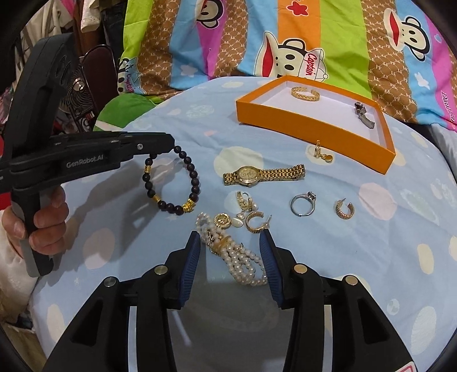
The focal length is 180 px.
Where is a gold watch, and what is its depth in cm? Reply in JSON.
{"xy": [248, 176], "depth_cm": 16.2}
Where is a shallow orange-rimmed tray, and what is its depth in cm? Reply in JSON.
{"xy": [329, 119], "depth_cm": 22.4}
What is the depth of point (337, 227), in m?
0.119
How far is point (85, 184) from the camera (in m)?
0.201
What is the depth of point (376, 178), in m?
0.143
